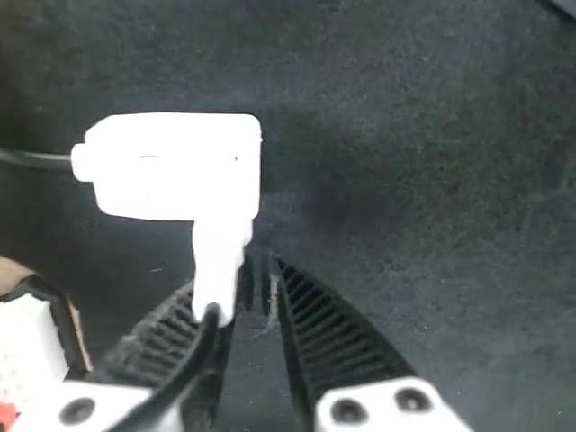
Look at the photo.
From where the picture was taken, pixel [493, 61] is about 11.7 cm away.
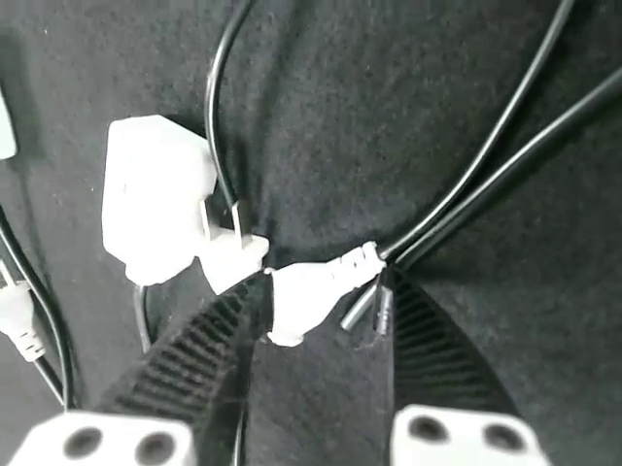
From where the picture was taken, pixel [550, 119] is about 9.6 cm away.
